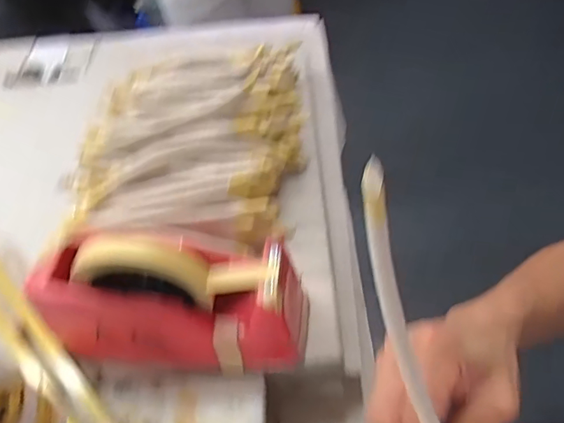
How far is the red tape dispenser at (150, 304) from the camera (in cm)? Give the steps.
Endpoints: (27, 298), (309, 307)
True size ≈ 21.6 cm
Apparent size = √((309 − 27)² + (307 − 298)²) = 282 px
Focal length ≈ 490 px
Distance from the camera = focal length × true size ÷ apparent size = 490 × 21.6 ÷ 282 = 37.5 cm
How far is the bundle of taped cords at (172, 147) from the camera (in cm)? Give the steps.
Endpoints: (78, 160), (306, 162)
True size ≈ 24.6 cm
Apparent size = √((306 − 78)² + (162 − 160)²) = 228 px
Distance from the camera = focal length × true size ÷ apparent size = 490 × 24.6 ÷ 228 = 52.9 cm
